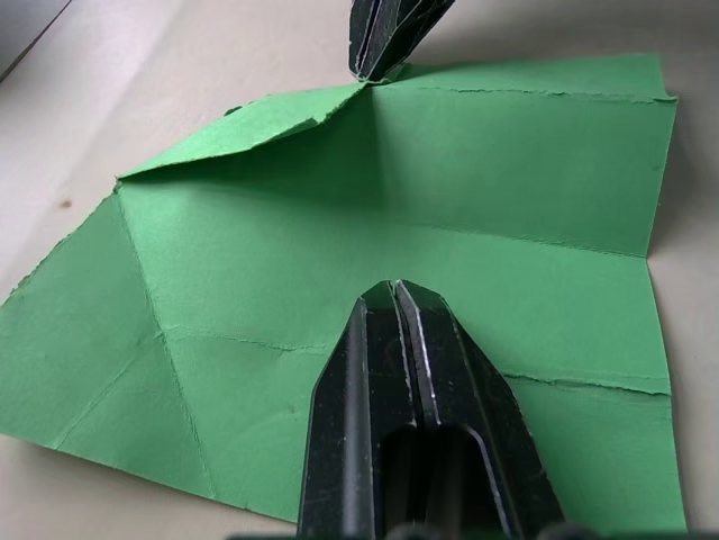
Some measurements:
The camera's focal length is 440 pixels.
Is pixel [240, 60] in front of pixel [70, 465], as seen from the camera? No.
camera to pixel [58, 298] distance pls 104 millimetres.
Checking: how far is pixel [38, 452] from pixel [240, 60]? 144 millimetres.
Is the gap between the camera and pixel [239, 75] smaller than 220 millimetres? Yes.
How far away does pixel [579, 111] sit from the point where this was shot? 106 millimetres.
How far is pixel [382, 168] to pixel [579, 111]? 50 millimetres.
